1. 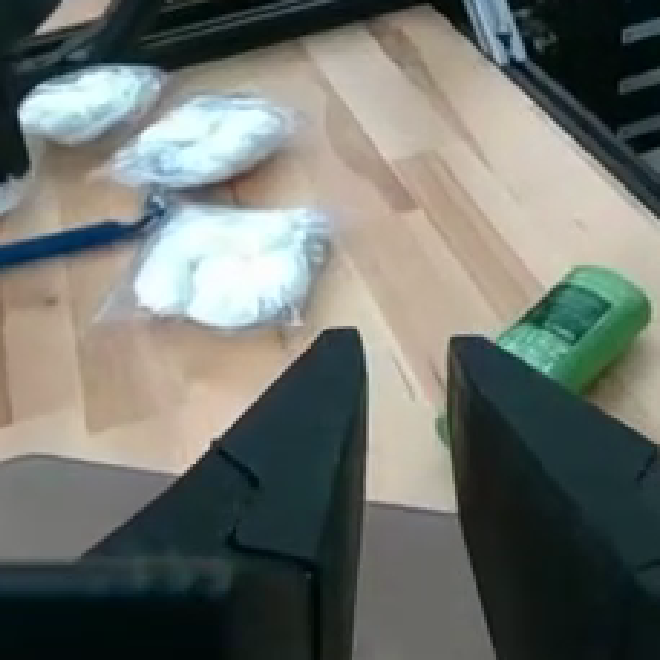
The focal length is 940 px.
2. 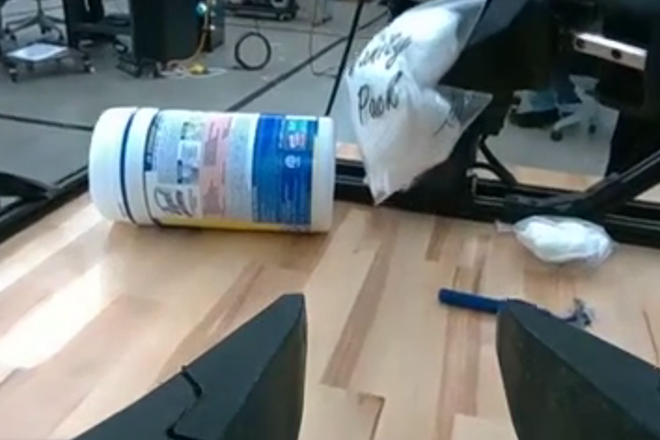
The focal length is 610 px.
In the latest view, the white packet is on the right.
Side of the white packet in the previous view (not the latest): left.
